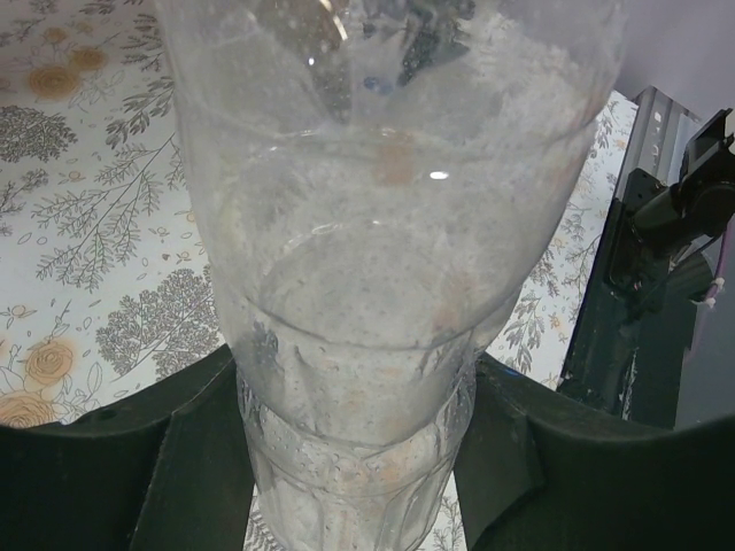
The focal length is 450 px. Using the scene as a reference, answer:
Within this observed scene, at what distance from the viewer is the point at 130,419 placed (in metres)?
0.07

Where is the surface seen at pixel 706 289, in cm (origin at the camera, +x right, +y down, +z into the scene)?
(40.7, 1.2, 52.0)

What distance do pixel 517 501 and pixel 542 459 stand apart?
1.5cm

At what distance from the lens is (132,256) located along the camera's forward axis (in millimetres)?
344

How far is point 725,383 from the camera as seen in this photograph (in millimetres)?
468

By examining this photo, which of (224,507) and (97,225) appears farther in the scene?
(97,225)

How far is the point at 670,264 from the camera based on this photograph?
1.697 feet

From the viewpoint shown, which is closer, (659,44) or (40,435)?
(40,435)

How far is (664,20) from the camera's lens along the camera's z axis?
23.57 inches

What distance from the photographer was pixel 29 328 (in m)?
0.30

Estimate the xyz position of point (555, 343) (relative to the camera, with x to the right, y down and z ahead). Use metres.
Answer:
(0.186, 0.061, 0.424)

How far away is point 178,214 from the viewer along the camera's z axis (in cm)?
37.0

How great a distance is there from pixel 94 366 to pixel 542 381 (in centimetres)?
36.1

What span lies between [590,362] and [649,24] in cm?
49.7

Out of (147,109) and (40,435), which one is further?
(147,109)

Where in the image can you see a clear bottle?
(380, 263)

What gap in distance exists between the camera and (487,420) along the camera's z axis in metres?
0.09

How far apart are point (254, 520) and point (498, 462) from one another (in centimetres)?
26.2
